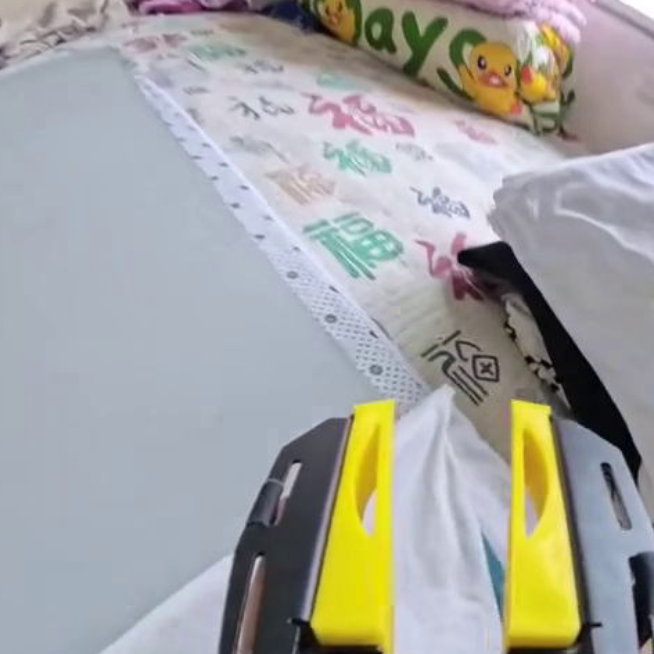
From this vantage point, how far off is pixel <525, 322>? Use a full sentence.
Seen from the camera, pixel <525, 322> lies at a depth of 36.6 centimetres.

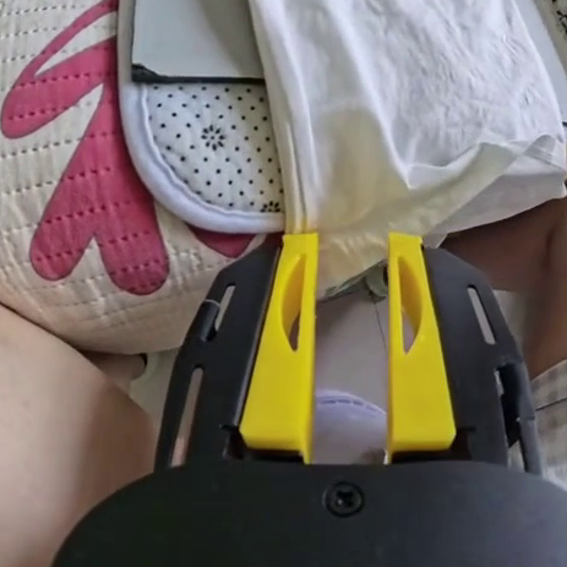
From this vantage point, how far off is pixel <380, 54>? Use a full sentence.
Seen from the camera, pixel <380, 54> lies at a depth of 14.9 centimetres.

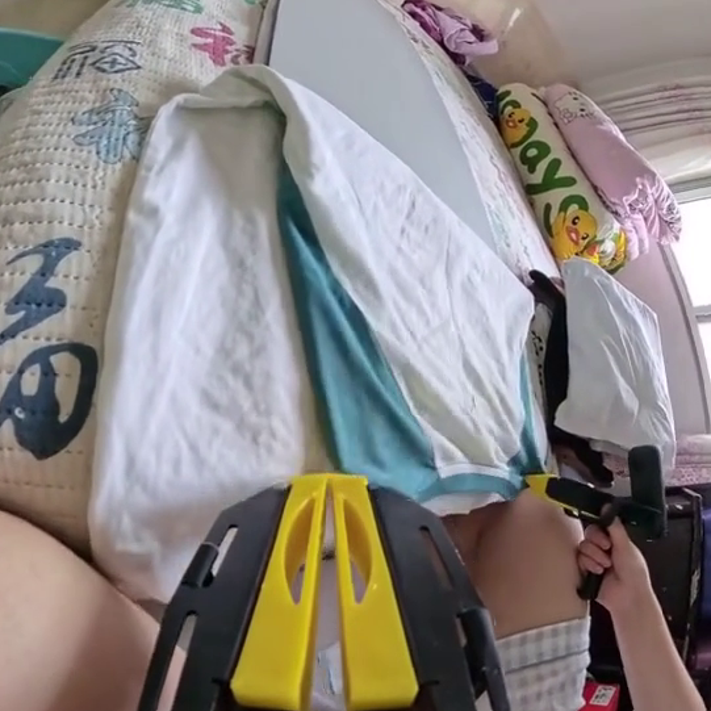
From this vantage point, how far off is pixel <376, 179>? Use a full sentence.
Seen from the camera, pixel <376, 179> lies at a depth of 32.9 centimetres.

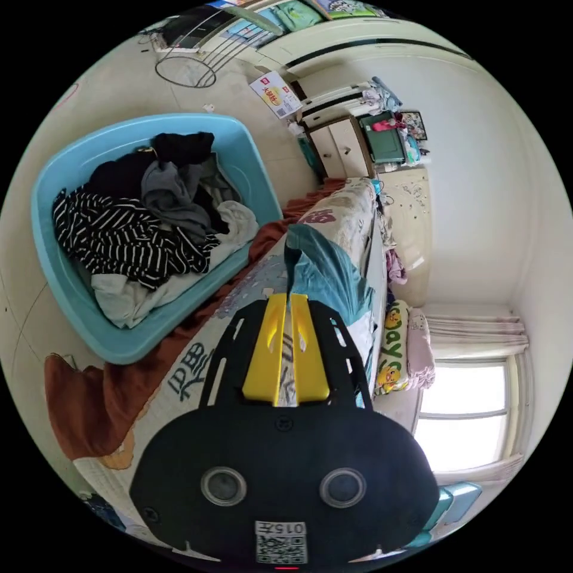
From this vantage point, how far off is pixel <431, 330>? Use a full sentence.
Seen from the camera, pixel <431, 330> lies at a depth of 166.1 centimetres.

